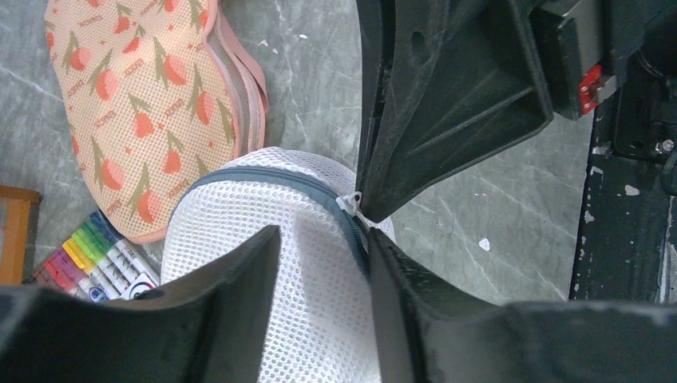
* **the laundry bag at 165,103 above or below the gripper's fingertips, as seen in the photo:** above
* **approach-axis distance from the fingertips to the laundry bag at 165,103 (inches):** 7.2
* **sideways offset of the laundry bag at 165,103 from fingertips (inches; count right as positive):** -6.1
